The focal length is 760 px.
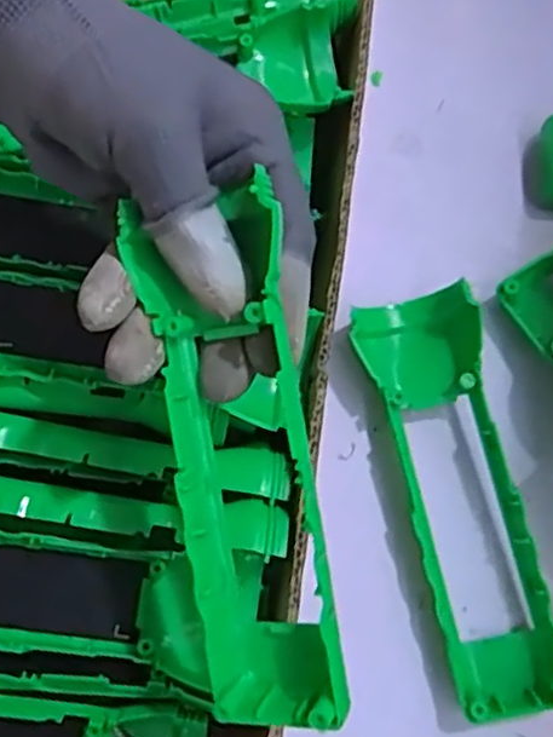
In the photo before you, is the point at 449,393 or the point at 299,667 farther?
the point at 449,393

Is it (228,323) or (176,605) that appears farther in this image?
(176,605)

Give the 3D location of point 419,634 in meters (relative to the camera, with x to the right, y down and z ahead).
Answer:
(0.056, 0.105, 0.309)

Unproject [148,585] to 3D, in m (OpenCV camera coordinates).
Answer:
(-0.051, 0.086, 0.307)

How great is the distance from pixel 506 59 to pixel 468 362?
160 millimetres

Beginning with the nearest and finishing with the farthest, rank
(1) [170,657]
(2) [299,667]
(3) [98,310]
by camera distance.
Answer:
(3) [98,310], (2) [299,667], (1) [170,657]

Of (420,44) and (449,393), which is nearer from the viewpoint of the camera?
(449,393)

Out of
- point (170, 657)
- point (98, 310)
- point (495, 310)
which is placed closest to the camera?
point (98, 310)

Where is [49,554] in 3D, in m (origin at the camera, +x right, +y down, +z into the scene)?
(-0.092, 0.075, 0.309)

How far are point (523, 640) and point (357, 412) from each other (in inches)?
4.26

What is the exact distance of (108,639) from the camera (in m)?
0.302

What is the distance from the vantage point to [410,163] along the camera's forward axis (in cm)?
35.9

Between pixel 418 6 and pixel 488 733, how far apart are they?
32.8 centimetres

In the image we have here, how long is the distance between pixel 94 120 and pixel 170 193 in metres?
0.029

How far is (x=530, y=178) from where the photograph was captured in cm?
34.5

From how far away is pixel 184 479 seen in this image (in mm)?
236

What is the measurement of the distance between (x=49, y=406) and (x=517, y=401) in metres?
0.201

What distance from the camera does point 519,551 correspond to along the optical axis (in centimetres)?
29.8

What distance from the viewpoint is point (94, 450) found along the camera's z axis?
0.314 m

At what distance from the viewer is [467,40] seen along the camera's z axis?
364 millimetres

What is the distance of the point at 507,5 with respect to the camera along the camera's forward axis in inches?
14.38

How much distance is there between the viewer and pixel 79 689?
0.292 m

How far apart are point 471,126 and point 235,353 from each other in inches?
7.71
